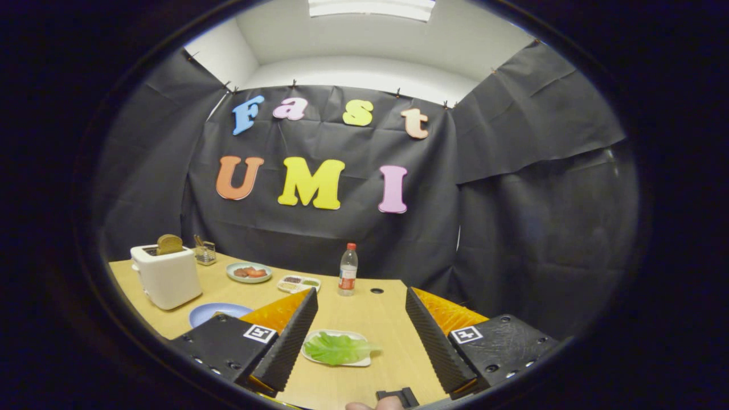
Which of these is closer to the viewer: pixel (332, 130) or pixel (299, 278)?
I'd say pixel (299, 278).
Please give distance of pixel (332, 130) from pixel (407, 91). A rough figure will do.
My estimate is 0.72 m.
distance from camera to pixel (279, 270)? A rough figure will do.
I'd say 0.77 m.
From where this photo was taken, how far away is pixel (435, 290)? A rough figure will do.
Close to 1.00 m.
